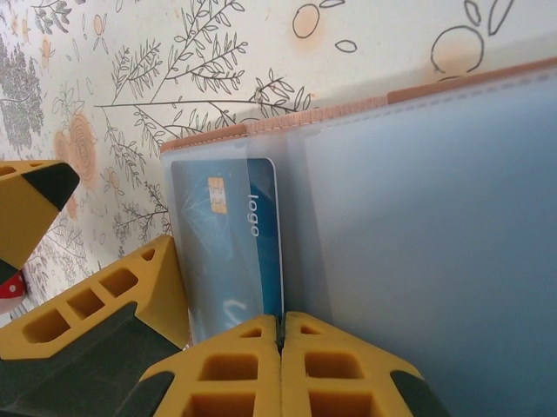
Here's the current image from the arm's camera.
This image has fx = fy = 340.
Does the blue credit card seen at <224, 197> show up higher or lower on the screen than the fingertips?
Higher

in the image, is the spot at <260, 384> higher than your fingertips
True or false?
False

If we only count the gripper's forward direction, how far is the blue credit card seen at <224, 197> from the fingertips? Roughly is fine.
1 in

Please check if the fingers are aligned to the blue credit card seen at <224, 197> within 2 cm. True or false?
False

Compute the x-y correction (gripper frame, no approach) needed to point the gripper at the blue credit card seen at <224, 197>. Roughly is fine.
1 in left, 1 in up

